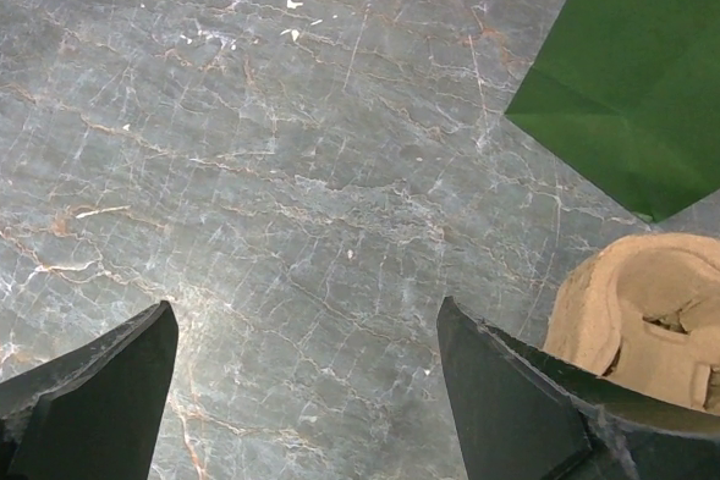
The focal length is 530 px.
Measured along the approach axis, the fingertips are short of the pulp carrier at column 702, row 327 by 50mm.
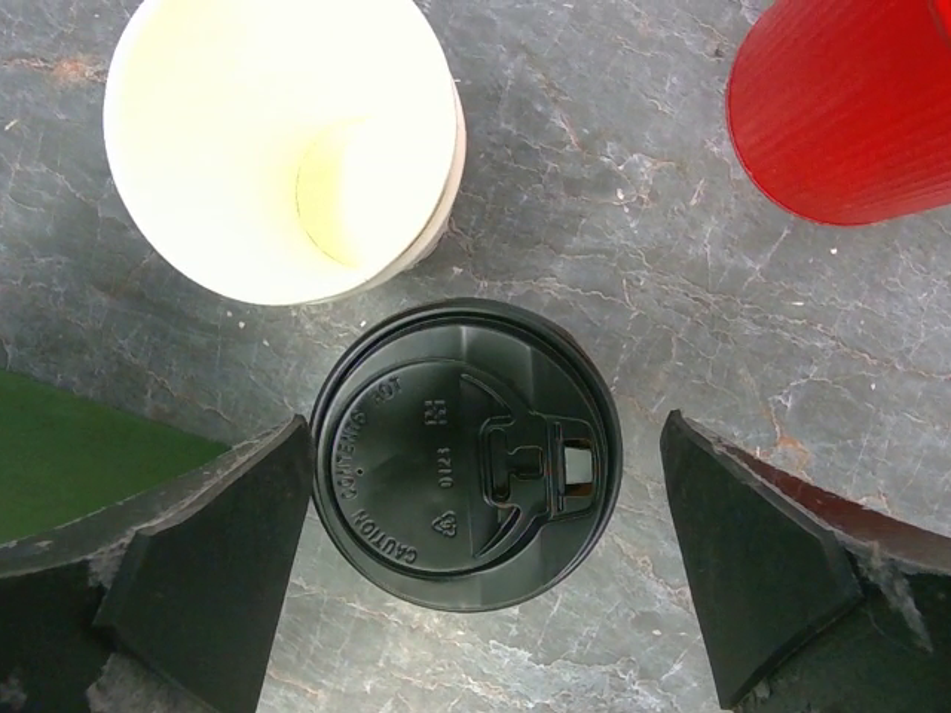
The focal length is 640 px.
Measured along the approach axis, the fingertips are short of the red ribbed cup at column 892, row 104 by 86mm.
